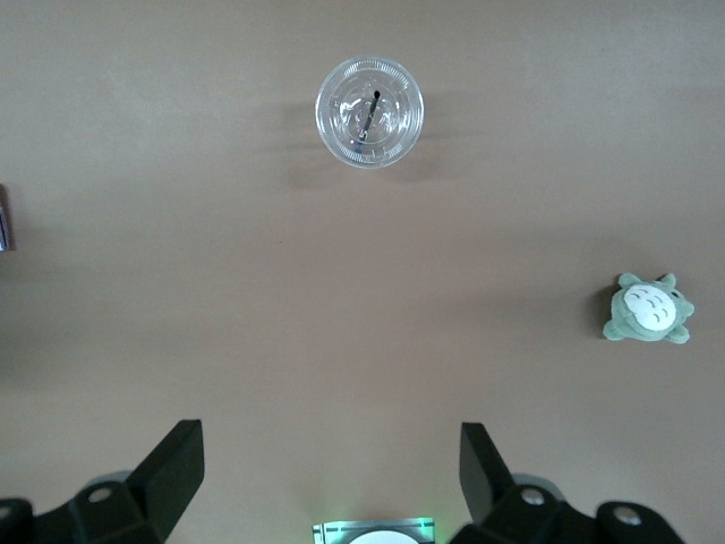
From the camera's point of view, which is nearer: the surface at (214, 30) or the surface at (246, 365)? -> The surface at (214, 30).
